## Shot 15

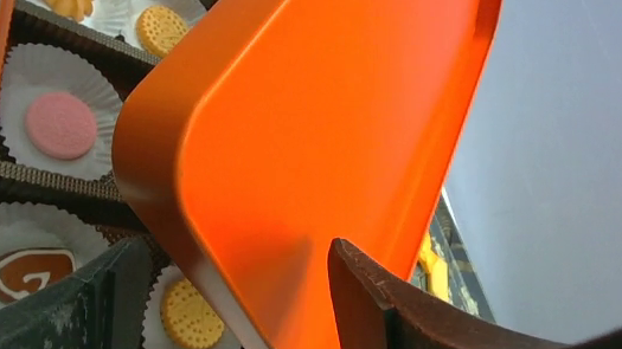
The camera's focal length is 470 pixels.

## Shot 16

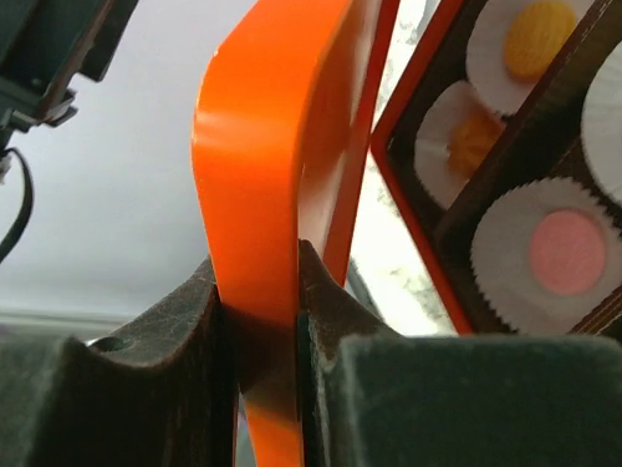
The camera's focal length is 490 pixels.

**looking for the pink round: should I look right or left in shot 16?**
right

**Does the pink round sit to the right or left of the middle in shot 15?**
left

